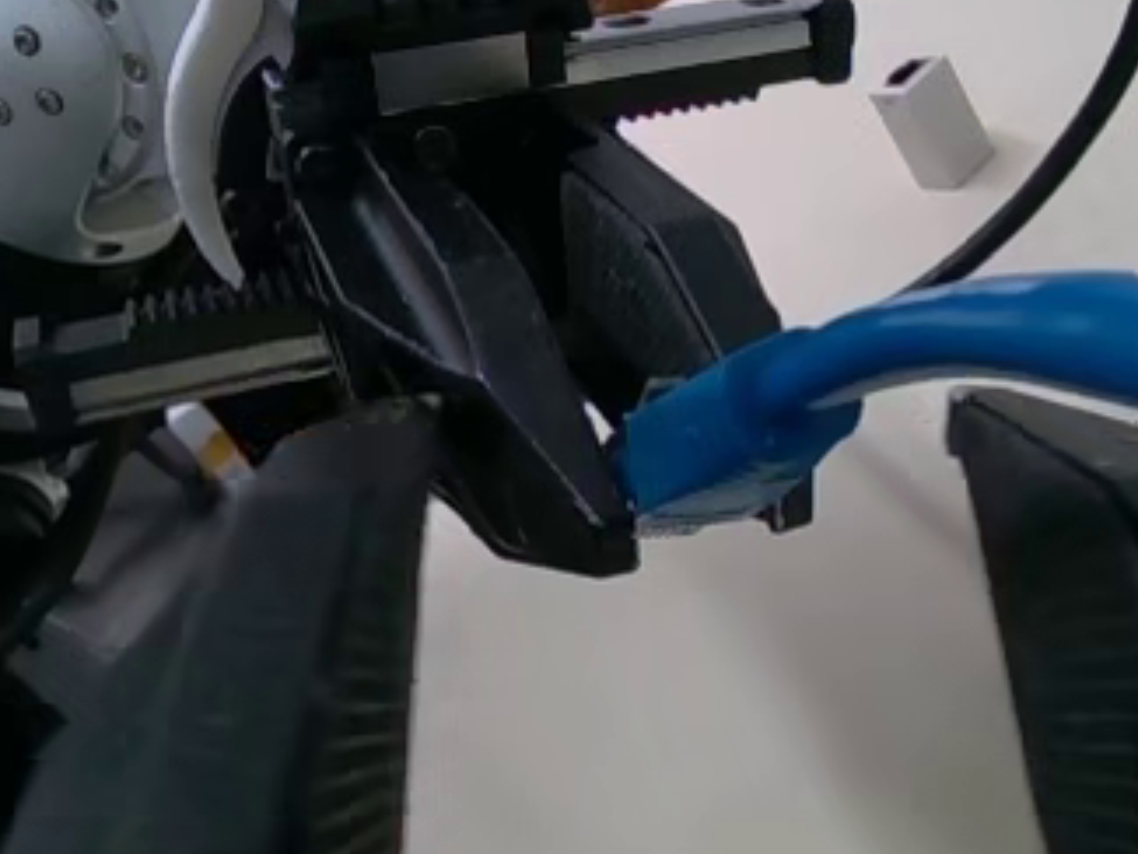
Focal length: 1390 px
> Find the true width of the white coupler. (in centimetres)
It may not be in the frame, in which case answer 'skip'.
2.4 centimetres
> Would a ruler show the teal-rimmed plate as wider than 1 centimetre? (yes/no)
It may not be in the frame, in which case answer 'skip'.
skip
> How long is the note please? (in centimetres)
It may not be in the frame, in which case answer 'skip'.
skip
